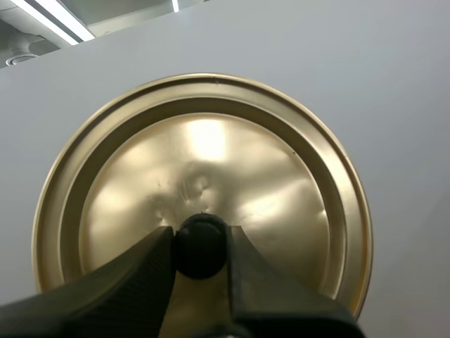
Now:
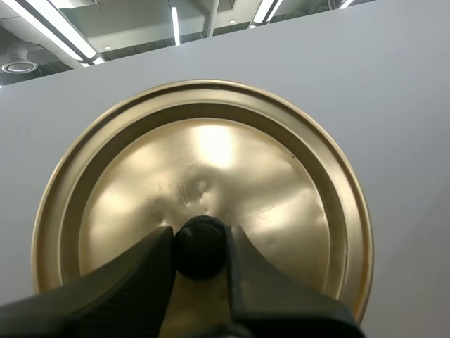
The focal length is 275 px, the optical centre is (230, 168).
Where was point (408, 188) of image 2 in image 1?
[437, 157]
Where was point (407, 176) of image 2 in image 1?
[436, 144]
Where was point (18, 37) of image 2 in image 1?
[18, 29]
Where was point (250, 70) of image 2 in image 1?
[258, 35]
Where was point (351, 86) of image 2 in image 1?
[371, 47]
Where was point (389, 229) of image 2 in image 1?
[416, 202]
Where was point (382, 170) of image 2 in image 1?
[407, 138]
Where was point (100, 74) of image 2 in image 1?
[95, 50]
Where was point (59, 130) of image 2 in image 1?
[57, 115]
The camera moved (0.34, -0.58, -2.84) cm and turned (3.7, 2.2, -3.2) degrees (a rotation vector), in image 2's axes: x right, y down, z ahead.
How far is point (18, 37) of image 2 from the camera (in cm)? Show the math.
Match in image 1: (18, 29)
Lens distortion: small
With the camera's turn undone = (18, 29) rotated by (-3.7, -2.2, 3.2) degrees = (15, 35)
Shift in x = 15 - 18 = -3 px, too small to triangulate
Depth by eye ~ 284.5 cm
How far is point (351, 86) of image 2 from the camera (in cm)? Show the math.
Match in image 1: (371, 47)
Lens distortion: small
With the camera's turn undone = (371, 47) rotated by (-3.7, -2.2, 3.2) degrees = (360, 77)
Shift in x = 360 - 351 = 9 px, too small to triangulate
Depth by eye ~ 43.6 cm
